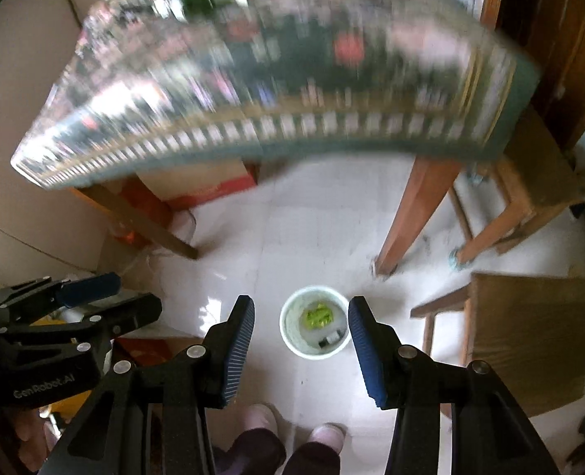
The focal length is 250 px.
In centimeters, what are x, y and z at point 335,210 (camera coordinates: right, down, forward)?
(14.5, -9.2, 86.2)

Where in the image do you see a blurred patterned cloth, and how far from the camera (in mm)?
[285,125], 188 mm

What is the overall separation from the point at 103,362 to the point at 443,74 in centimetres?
23.8

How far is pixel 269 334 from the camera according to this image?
2.493 ft

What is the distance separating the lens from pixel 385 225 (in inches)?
31.91

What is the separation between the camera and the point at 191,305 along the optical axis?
0.840 meters

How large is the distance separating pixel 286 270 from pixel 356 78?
0.719 meters

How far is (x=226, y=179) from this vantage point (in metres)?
0.866

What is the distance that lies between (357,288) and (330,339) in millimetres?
179

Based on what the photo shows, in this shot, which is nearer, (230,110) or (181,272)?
(230,110)

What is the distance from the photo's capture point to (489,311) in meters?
0.275

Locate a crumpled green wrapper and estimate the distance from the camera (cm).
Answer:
[317, 315], 73.7 cm

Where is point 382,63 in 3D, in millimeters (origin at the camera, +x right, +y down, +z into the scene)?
(53, -105, 120)

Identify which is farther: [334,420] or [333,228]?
[333,228]

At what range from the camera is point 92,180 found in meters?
0.300

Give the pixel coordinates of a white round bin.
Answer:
(294, 341)

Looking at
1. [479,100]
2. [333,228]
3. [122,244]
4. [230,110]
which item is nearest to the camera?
[479,100]

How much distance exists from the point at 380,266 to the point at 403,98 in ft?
1.902

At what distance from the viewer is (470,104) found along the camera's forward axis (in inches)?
4.95

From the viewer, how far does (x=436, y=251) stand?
745mm
